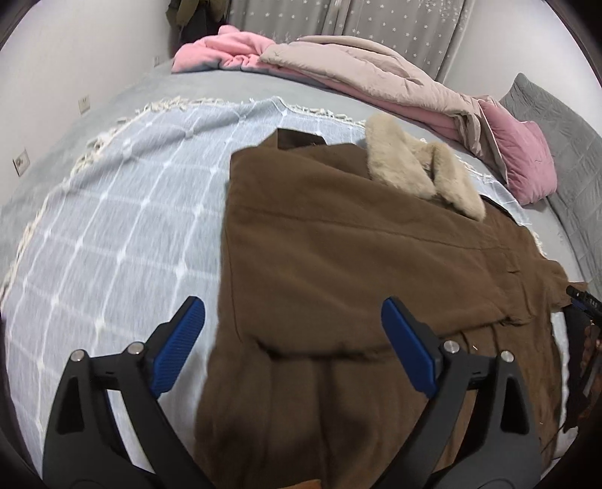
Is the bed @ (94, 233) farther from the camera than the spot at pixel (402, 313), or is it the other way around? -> The bed @ (94, 233)
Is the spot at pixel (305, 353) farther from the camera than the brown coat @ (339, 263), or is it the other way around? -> The brown coat @ (339, 263)
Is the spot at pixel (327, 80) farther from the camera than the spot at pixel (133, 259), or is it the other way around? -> The spot at pixel (327, 80)
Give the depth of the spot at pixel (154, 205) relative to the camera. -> About 21.5 cm
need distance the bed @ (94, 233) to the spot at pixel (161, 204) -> About 8.6 cm
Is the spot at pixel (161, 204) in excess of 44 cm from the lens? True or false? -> False
